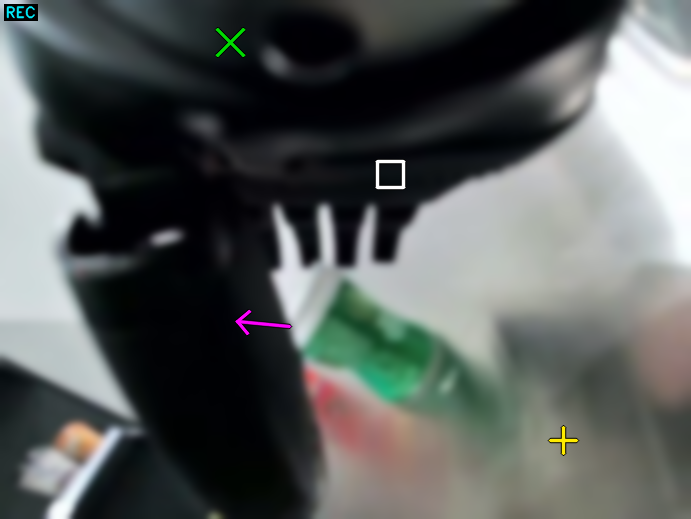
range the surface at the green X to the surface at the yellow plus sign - 16.1 cm
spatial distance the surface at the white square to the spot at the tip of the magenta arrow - 4.0 cm
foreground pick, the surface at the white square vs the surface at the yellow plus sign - the surface at the white square
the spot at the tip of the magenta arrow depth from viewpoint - 6.1 cm
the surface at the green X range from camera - 4.5 cm
